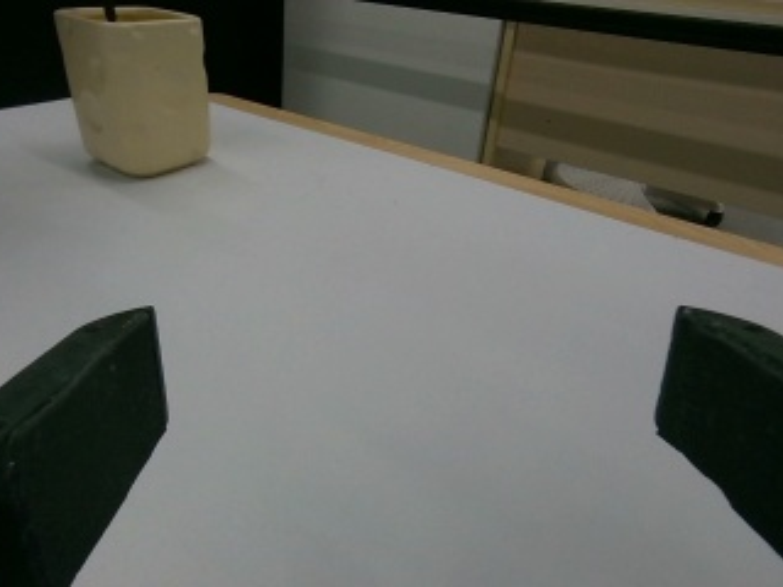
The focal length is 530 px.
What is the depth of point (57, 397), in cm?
6.5
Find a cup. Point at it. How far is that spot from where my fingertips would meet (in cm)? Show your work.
Where the fingertips would meet: pixel (405, 324), depth ≈ 11.2 cm
Cup: pixel (135, 72), depth ≈ 36.4 cm
Ahead = object depth - fingertip depth = 36.4 - 11.2 = 25.2 cm
Right of the fingertips ≈ -16.5 cm
Down from the fingertips ≈ -15.9 cm
Distance = √(ahead² + right² + down²) = √(25.2² + (-16.5)² + (-15.9)²) = 34.1 cm
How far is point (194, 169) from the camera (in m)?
0.433
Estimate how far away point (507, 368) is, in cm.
24.5
